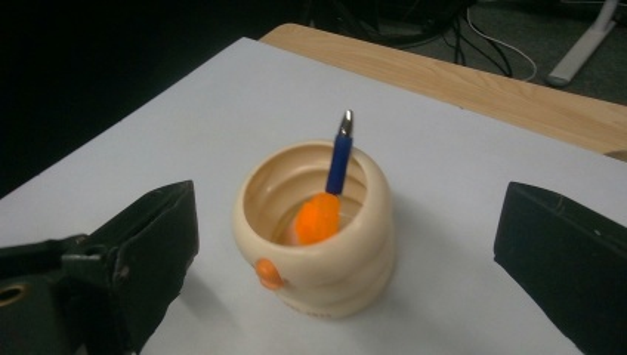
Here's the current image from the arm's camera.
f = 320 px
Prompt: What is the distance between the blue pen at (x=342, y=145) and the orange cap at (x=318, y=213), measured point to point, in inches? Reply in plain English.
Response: Taking depth into account, the blue pen at (x=342, y=145) and the orange cap at (x=318, y=213) are 1.8 in apart.

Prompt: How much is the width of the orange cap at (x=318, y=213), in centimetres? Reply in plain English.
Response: The true width of the orange cap at (x=318, y=213) is 2.5 cm.

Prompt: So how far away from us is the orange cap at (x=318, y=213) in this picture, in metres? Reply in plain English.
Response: From where the picture was taken, the orange cap at (x=318, y=213) is about 0.176 m away.

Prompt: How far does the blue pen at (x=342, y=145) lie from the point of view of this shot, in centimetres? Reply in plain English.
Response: The blue pen at (x=342, y=145) lies at roughly 19.7 cm from the camera.

